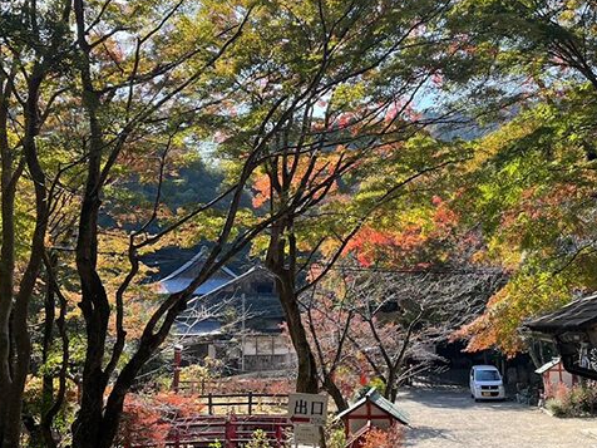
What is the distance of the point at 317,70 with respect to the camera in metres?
9.46

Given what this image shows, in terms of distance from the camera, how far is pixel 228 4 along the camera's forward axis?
10.1 meters

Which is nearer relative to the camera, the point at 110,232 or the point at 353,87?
the point at 353,87

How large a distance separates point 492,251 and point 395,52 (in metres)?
5.34

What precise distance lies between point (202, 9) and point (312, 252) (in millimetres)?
5726

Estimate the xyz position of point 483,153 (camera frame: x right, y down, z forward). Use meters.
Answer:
(3.31, -1.25, 12.03)

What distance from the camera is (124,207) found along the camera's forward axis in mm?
12318

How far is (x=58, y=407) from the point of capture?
417 inches

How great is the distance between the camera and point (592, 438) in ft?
69.8

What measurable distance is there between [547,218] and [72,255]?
9.11 meters

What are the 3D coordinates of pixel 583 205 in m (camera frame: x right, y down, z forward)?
(4.86, -0.32, 11.47)

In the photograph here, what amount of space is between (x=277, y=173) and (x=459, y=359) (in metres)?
30.0

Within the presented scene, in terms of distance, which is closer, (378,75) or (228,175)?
(378,75)

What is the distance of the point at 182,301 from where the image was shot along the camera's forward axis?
9954mm

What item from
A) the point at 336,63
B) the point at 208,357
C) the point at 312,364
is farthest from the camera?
the point at 208,357

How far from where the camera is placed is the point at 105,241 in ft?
43.5

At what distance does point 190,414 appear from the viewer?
58.6 ft

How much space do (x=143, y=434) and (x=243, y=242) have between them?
7823 millimetres

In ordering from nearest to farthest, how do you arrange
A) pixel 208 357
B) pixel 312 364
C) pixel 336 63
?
pixel 336 63, pixel 312 364, pixel 208 357

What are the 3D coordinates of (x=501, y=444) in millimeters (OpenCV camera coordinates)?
(6376, 6958, 20911)

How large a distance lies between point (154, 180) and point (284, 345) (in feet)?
63.1

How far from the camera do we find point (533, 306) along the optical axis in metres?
12.3

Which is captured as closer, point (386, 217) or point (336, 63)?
point (336, 63)
